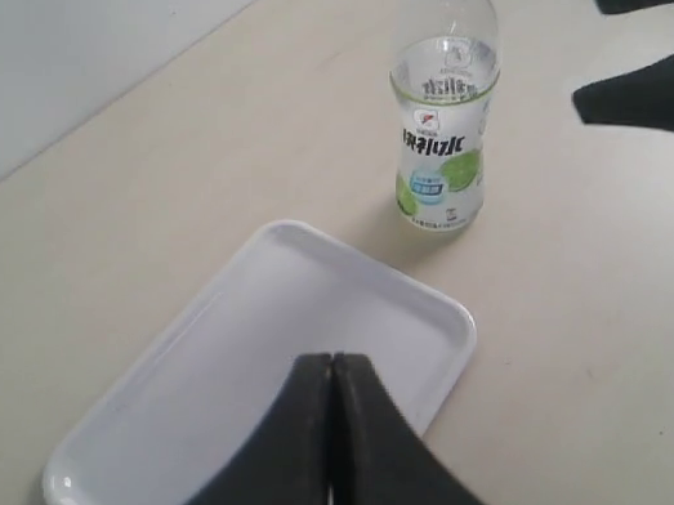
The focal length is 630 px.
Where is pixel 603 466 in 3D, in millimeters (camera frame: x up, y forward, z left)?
(-130, 394, -161)

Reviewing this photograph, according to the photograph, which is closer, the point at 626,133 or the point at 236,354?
the point at 236,354

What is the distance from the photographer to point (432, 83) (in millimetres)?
374

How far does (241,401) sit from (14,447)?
15.4cm

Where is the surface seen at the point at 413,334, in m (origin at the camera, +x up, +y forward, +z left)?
(-0.058, 0.454, -0.054)

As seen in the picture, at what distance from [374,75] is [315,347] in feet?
0.97

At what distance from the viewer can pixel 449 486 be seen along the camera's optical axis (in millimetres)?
77

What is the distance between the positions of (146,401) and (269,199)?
0.630ft

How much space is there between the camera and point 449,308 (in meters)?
0.46

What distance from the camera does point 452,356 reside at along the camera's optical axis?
1.447ft

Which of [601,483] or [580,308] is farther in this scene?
[580,308]

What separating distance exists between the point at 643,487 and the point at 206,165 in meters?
0.41

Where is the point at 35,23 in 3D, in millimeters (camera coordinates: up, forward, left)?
(191, 528, 252)

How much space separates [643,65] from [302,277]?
1.242 feet

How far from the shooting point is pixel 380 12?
0.67 metres

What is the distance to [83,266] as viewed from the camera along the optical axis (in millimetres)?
516

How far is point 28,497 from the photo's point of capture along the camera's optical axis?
41.3cm

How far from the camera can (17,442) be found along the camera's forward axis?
0.44m

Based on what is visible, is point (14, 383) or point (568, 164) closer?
point (14, 383)

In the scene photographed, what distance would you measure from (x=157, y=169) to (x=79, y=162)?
7.7 centimetres

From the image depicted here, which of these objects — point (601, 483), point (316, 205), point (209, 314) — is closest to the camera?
point (601, 483)

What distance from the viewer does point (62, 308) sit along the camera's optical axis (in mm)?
494

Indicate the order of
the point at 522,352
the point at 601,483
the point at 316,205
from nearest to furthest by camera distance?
the point at 601,483 → the point at 522,352 → the point at 316,205
